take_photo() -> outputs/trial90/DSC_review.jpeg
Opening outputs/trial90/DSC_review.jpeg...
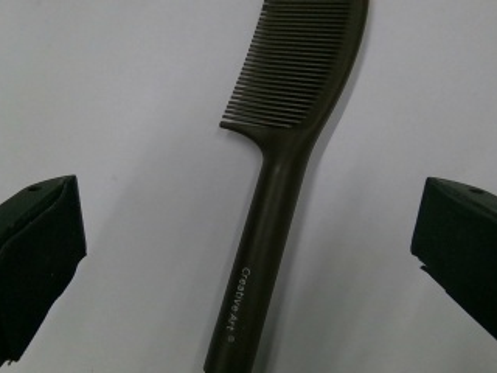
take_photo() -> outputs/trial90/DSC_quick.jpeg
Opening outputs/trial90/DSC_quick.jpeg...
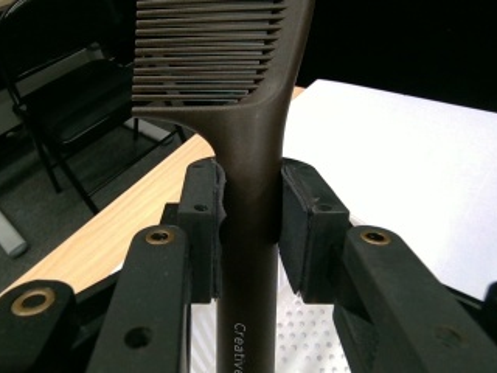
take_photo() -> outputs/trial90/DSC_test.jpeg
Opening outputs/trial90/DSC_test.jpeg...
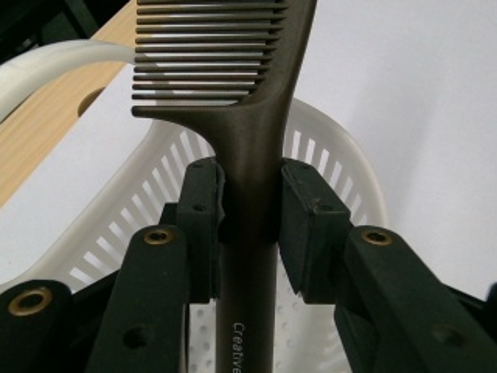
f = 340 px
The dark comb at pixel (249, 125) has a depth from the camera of 93 millimetres.
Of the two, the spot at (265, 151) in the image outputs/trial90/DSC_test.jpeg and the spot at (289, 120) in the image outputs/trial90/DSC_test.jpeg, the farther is the spot at (289, 120) in the image outputs/trial90/DSC_test.jpeg.
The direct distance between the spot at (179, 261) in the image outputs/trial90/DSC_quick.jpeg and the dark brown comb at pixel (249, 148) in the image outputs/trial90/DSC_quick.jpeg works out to 42 millimetres.
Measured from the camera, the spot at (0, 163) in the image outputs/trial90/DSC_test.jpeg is 273 millimetres away.
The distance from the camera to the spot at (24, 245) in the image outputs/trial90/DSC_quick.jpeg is 1204 millimetres.
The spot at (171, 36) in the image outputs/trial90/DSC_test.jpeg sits 94 millimetres from the camera.
